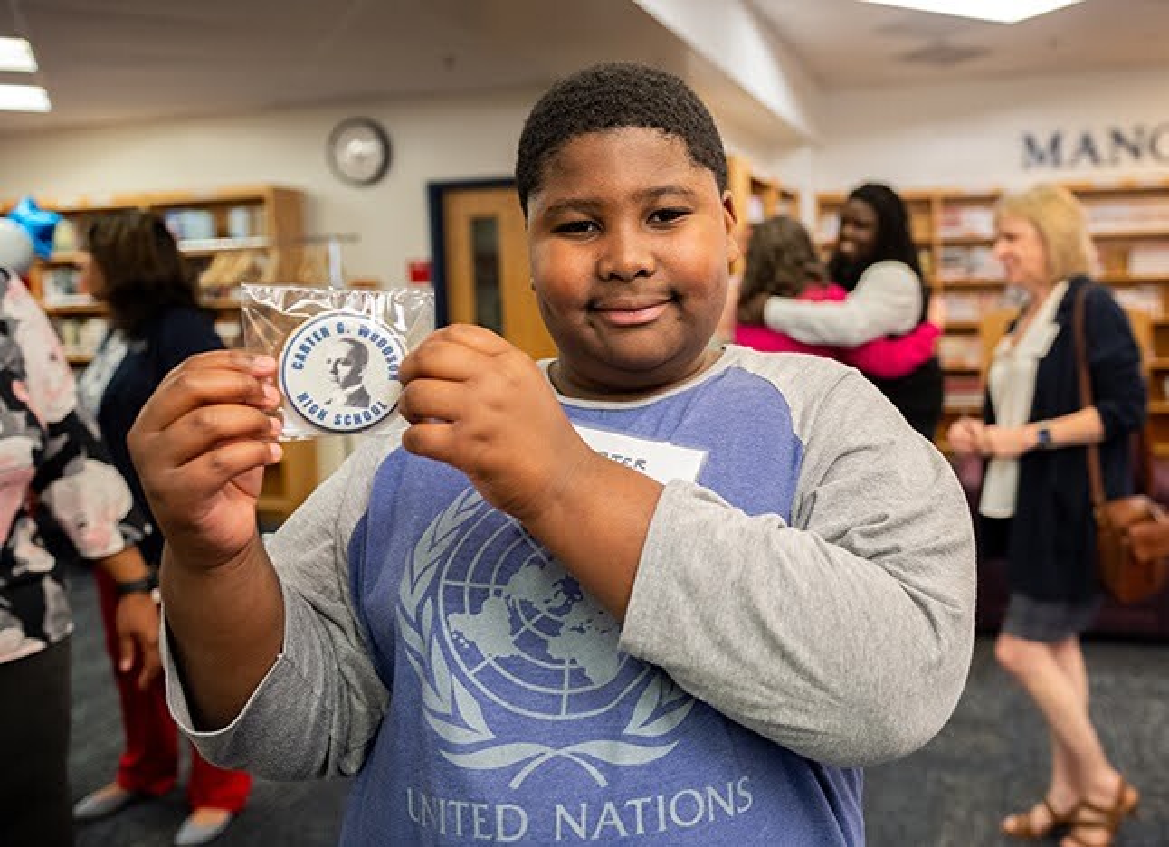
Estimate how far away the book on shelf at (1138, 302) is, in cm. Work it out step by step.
Endpoints: (1119, 303), (1162, 300)
Real size ~ 33.0 cm
Size in the image = sqrt((1162 - 1119)**2 + (303 - 300)**2) = 43 px
Focal length ~ 1090 px
Distance from the camera = focal length * real size / size in the image = 1090 * 33.0 / 43 = 836.5 cm
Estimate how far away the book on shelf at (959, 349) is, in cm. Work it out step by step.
Endpoints: (939, 351), (980, 351)
Real size ~ 33.2 cm
Size in the image = 980 - 939 = 41 px
Distance from the camera = focal length * real size / size in the image = 1090 * 33.2 / 41 = 882.6 cm
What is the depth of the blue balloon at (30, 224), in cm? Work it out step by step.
Endpoints: (11, 209), (53, 251)
Real size ~ 13.1 cm
Size in the image = sqrt((53 - 11)**2 + (251 - 209)**2) = 59 px
Distance from the camera = focal length * real size / size in the image = 1090 * 13.1 / 59 = 242.0 cm
